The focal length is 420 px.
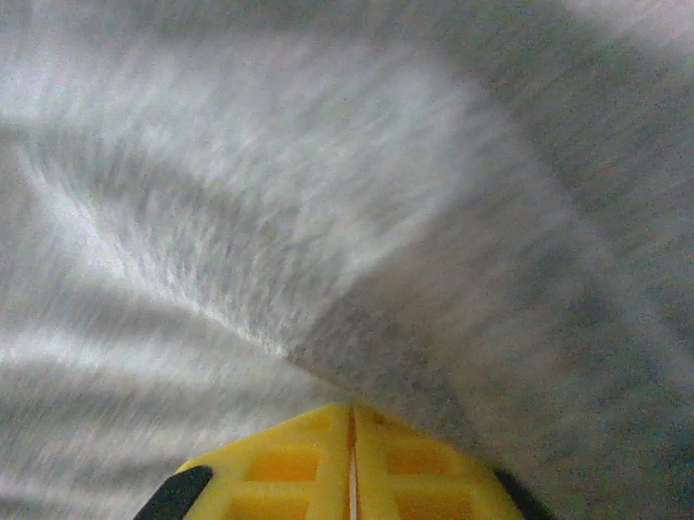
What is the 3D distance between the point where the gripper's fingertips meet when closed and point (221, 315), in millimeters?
38

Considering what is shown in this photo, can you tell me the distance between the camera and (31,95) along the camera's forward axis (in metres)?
0.096

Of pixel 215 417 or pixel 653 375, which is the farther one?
pixel 215 417

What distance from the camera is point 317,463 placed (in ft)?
0.230

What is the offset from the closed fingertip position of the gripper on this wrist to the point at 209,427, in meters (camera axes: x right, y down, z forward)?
(-0.037, 0.008, 0.016)

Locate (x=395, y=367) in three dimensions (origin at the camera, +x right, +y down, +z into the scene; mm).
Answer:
(9, 21, 84)

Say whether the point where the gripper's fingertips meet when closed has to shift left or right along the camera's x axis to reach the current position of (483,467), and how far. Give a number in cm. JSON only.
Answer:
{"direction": "right", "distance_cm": 1.9}

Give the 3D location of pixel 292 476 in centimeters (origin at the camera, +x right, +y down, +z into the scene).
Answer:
(-1.0, 3.7, 7.2)

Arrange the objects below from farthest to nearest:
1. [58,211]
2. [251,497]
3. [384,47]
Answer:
[58,211], [384,47], [251,497]

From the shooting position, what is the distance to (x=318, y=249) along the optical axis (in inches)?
3.51

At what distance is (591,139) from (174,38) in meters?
0.084

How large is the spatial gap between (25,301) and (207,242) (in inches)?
2.35

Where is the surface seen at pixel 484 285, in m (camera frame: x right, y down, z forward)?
(0.026, 0.005, 0.080)

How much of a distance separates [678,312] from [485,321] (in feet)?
0.117

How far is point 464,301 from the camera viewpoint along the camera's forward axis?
0.263ft

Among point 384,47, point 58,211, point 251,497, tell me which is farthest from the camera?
point 58,211

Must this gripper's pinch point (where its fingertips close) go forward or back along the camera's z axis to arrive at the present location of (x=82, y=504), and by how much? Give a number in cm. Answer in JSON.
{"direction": "forward", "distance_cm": 3.2}

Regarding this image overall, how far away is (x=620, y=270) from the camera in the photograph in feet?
0.255

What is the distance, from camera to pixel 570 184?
0.077 meters

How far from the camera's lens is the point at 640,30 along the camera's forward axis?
71 millimetres

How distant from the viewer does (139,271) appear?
0.101 metres

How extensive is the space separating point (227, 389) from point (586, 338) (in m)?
0.080

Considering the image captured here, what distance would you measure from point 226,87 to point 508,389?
0.081m

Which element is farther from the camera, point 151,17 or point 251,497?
point 151,17

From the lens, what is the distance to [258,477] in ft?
0.223
